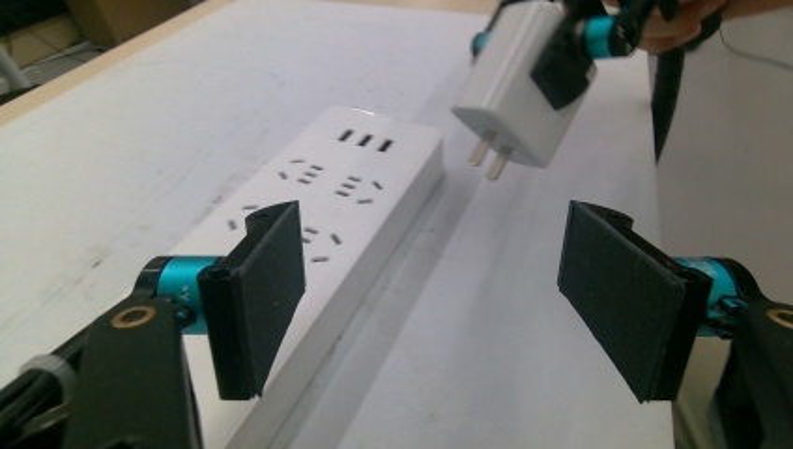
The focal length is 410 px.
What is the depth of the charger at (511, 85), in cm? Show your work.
True size ≈ 4.5 cm
Endpoints: (473, 65), (572, 117)
Size in the image = √((572 − 473)² + (117 − 65)²) = 112 px
Depth = focal length × true size ÷ size in the image = 410 × 4.5 ÷ 112 = 16.5 cm
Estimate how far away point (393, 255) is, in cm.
22.5
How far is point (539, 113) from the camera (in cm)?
15.8
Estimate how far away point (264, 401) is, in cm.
14.9
